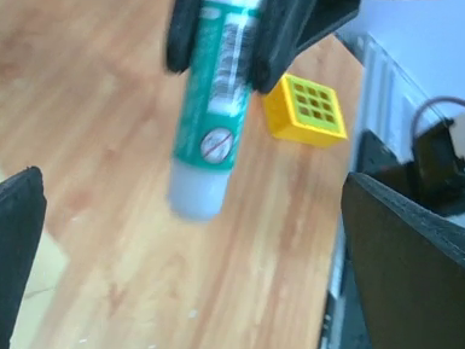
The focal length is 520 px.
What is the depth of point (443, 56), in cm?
82.0
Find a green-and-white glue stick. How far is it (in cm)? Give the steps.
Position in the image: (211, 123)
Edge pixels: (186, 84), (249, 96)
Apparent size = √((249 − 186)² + (96 − 84)²) = 64 px
Actual size ≈ 1.8 cm
Distance from the camera = focal length × actual size ÷ apparent size = 520 × 1.8 ÷ 64 = 14.6 cm
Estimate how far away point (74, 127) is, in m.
0.41
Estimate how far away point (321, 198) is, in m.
0.57
